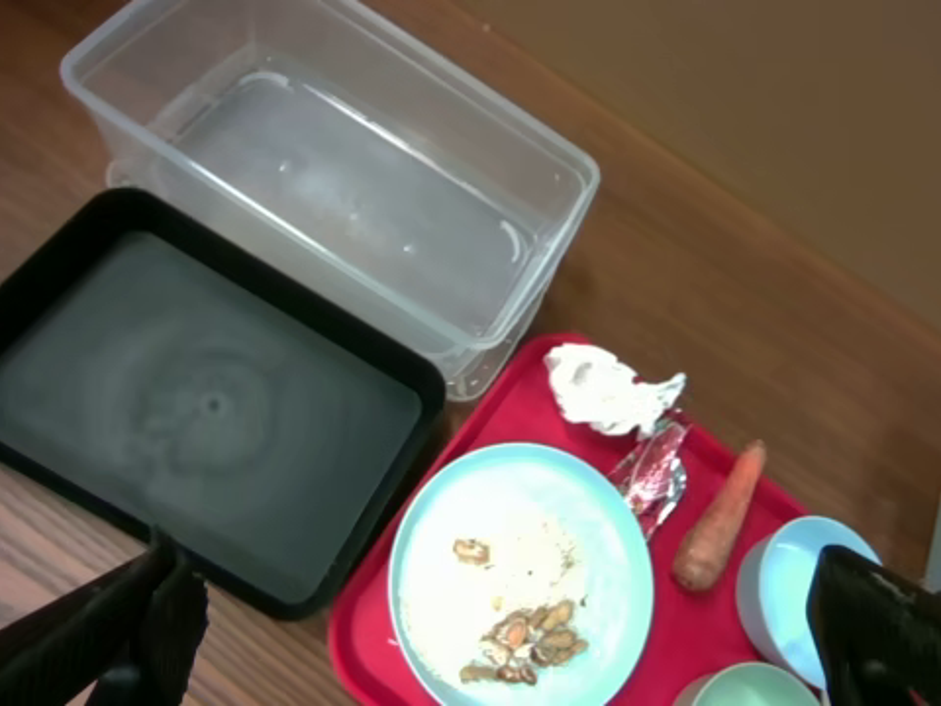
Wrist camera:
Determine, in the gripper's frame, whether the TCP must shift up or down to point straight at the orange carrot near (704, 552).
Down.
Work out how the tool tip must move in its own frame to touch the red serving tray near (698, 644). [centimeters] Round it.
Right 14 centimetres, then down 32 centimetres, then forward 25 centimetres.
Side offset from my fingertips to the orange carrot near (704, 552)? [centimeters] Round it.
Right 14 centimetres.
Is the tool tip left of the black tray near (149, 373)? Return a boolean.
False
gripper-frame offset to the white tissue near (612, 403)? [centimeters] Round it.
Right 8 centimetres, then down 17 centimetres, then forward 35 centimetres.
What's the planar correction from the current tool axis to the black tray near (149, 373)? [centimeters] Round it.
Left 24 centimetres, then down 13 centimetres.
